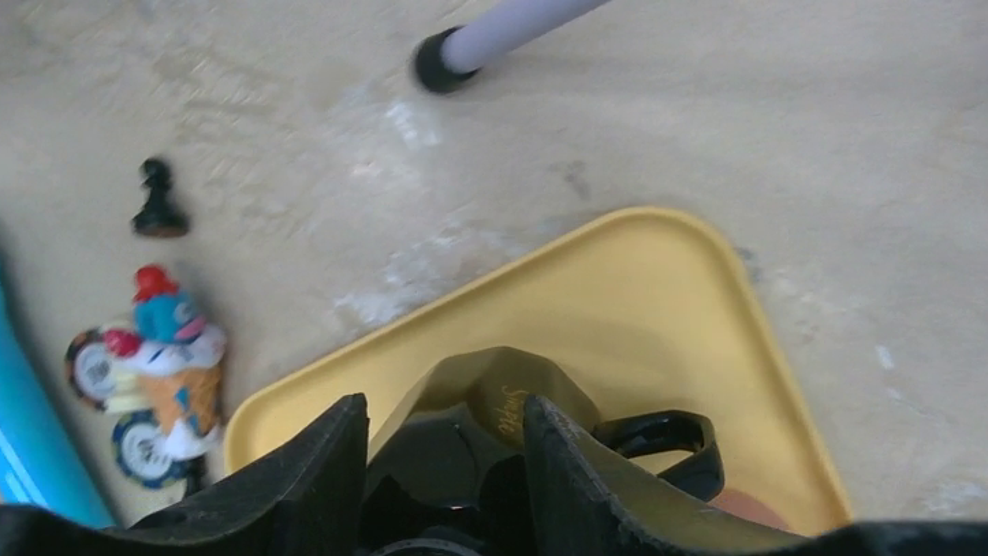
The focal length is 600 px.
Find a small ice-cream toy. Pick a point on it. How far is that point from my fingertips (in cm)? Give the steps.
Where the fingertips would meet: at (442, 441), depth: about 14.8 cm
Small ice-cream toy: at (175, 347), depth: about 22.9 cm
Forward = object depth - fingertip depth = 22.9 - 14.8 = 8.1 cm
Right of the fingertips: about -10.4 cm
Down from the fingertips: about -2.2 cm
Distance = sqrt(forward^2 + right^2 + down^2) = sqrt(8.1^2 + (-10.4)^2 + (-2.2)^2) = 13.4 cm
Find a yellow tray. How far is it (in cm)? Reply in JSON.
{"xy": [625, 301], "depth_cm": 22.1}
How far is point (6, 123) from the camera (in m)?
0.267
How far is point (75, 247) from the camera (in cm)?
27.0
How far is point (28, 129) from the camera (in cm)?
26.5
